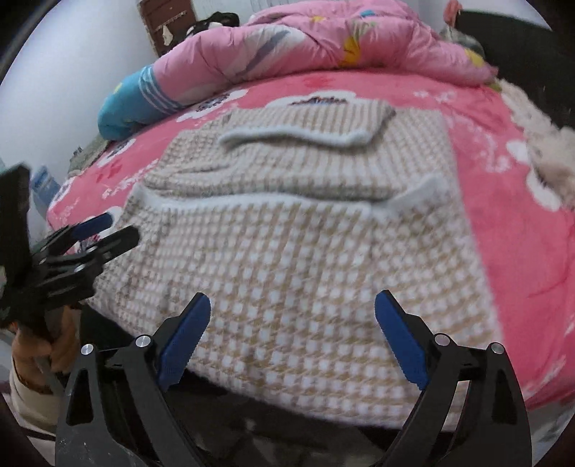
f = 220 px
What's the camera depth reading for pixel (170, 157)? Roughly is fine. 294 mm.
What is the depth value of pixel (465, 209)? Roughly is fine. 175 mm.
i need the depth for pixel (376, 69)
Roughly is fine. 529 mm.
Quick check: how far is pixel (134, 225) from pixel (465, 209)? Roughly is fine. 400 mm.
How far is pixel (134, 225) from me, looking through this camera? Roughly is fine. 243 mm.
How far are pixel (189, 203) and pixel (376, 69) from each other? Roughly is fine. 709 mm.
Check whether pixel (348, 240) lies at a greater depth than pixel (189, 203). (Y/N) N.
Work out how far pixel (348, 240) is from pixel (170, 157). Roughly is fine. 299 mm.
